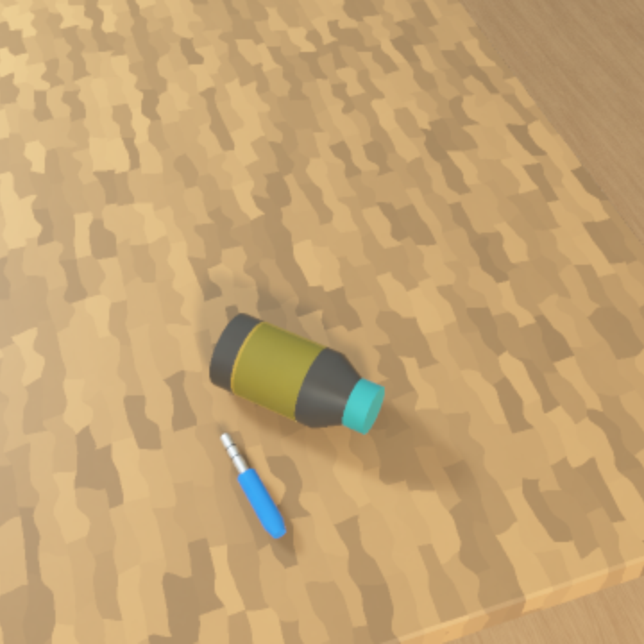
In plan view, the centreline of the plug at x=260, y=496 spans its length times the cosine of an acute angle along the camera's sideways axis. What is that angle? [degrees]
61

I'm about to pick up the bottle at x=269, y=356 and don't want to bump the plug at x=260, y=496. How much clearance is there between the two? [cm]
2.3

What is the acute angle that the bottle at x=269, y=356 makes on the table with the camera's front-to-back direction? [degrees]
62

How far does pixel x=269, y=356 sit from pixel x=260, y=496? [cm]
7.9

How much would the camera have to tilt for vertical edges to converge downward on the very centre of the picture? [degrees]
39

